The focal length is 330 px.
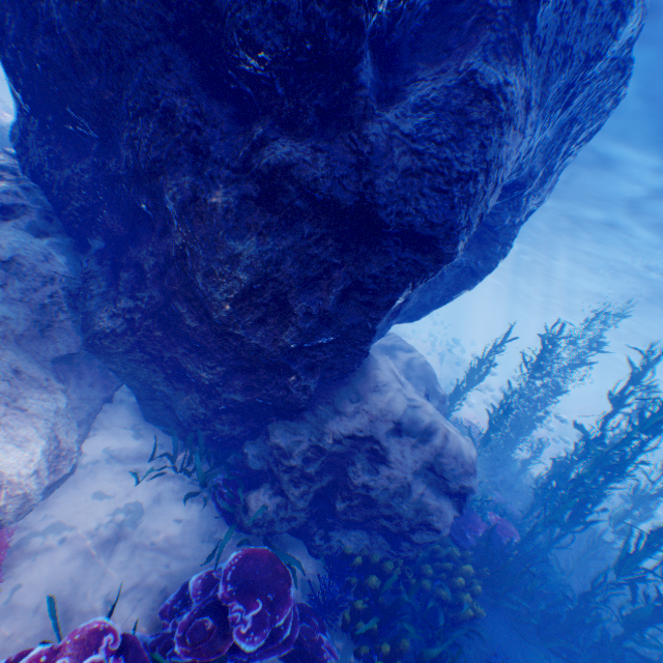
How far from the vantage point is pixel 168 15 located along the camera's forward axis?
3.07 m

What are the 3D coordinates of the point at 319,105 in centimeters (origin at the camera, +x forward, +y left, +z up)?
(328, 12, 224)

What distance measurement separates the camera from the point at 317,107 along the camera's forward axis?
329 cm

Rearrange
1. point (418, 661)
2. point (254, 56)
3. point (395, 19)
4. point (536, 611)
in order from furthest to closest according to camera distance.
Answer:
point (536, 611)
point (418, 661)
point (395, 19)
point (254, 56)

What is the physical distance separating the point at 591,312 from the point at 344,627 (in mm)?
34053

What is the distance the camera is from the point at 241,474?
568 cm

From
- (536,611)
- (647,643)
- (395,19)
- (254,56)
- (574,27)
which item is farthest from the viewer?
(536,611)

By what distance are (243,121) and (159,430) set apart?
512 cm

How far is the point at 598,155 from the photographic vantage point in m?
12.4

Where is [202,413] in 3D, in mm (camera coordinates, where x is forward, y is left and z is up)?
(5406, 2103, -1343)

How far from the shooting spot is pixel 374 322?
4.46m

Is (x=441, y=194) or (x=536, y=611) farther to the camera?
(x=536, y=611)

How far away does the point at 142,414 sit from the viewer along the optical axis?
6.02 m

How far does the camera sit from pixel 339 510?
513cm

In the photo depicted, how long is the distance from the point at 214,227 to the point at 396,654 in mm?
6110

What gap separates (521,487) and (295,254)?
536 inches

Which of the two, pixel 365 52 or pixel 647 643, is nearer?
pixel 365 52

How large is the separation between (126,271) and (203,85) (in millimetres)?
2754

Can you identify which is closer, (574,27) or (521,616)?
(574,27)

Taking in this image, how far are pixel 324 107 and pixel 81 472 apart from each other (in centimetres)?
544

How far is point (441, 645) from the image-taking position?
459 cm

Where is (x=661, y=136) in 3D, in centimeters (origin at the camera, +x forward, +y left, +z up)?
(1010, -1005, 595)

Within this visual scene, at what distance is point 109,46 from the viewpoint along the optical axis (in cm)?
327
